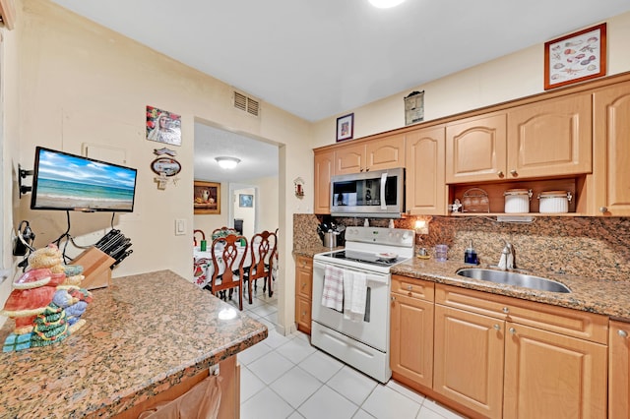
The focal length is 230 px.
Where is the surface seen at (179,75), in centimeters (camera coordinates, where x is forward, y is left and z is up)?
(163, 95, 94)

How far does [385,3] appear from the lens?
114cm

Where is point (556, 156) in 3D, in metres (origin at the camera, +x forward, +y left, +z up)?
(1.41, -1.47, 0.32)

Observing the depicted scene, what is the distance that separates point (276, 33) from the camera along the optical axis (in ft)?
4.50

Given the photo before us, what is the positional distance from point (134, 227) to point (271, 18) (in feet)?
4.79

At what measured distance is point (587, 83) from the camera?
132 cm

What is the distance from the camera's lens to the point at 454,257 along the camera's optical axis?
197 cm

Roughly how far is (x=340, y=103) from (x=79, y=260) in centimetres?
217

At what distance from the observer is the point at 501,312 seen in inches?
51.7

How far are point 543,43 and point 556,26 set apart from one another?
12cm

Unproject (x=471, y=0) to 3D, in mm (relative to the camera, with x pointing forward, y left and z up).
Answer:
(1138, -765, 1025)

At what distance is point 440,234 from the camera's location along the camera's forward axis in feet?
6.77

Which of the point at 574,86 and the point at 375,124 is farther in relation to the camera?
the point at 375,124

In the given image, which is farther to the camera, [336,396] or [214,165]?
[214,165]

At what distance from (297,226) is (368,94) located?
146cm

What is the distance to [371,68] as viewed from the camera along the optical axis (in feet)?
5.56

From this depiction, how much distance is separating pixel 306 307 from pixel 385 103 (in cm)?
212

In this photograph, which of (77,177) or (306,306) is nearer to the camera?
(77,177)

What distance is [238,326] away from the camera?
825 millimetres

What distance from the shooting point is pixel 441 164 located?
1.82 m

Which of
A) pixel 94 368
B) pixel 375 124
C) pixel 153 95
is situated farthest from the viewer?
pixel 375 124

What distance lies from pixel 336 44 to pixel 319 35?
0.41 feet

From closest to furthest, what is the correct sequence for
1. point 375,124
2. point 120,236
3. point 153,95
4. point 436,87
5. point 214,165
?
point 120,236 → point 153,95 → point 436,87 → point 375,124 → point 214,165
